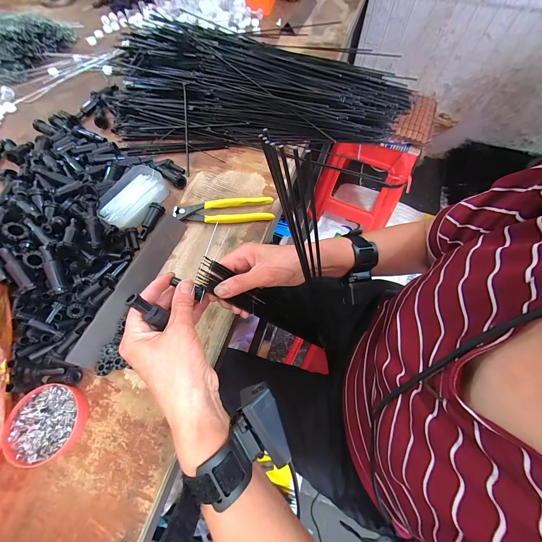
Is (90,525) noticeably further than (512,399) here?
Yes

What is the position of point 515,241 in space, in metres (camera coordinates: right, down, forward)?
(0.191, -0.023, 0.188)

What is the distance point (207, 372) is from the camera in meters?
0.21

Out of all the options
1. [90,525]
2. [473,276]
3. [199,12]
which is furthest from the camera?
[199,12]

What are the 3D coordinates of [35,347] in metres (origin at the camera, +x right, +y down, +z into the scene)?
(-0.303, 0.099, 0.310)

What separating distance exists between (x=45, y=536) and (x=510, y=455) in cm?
42.3

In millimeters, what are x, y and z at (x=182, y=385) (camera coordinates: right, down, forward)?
(-71, 92, 193)

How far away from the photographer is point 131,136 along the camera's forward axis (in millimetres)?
518

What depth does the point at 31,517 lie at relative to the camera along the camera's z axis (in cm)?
25.5

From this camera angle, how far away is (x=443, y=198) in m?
1.28

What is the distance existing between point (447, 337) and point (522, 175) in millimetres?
155

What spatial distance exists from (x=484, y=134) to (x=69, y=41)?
1705 millimetres

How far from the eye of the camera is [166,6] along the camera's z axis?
2.715ft

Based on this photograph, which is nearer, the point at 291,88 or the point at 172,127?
the point at 291,88

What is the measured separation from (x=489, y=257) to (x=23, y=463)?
50.7cm

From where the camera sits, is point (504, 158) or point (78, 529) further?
point (504, 158)

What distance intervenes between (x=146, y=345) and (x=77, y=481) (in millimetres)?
206

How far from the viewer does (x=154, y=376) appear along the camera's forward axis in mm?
198

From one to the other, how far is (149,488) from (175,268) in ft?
0.88

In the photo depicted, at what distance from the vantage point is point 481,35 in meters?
0.85

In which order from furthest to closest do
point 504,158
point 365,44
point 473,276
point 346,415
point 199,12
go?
point 504,158 → point 365,44 → point 199,12 → point 346,415 → point 473,276

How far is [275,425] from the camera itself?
221mm

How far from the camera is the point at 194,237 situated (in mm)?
405
